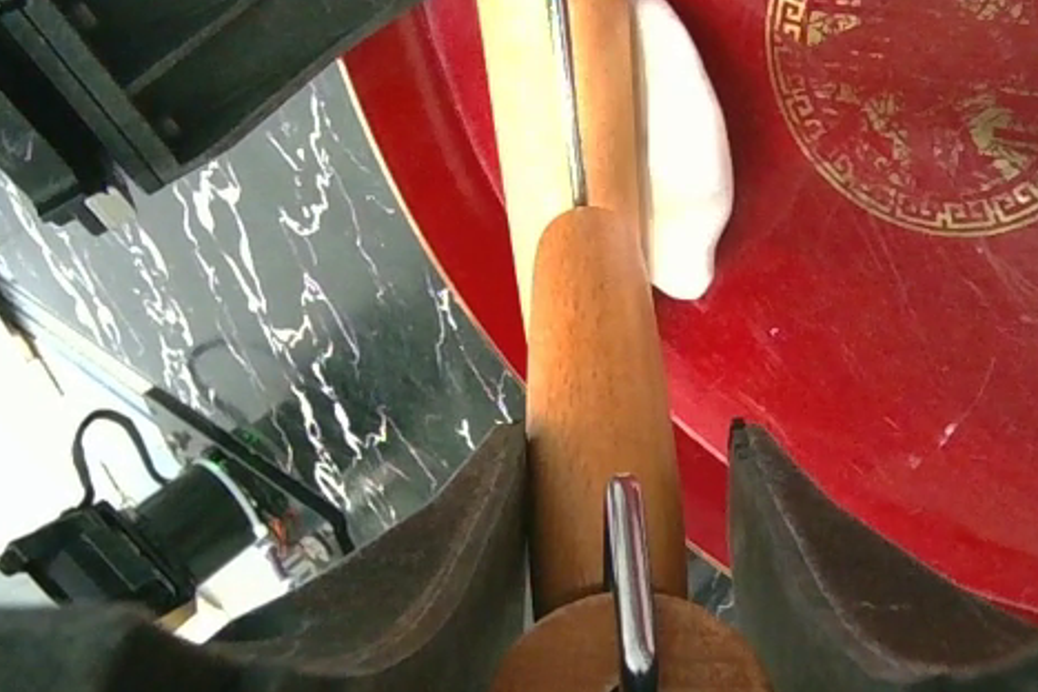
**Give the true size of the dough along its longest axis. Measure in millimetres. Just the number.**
66

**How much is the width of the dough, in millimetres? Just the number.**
17

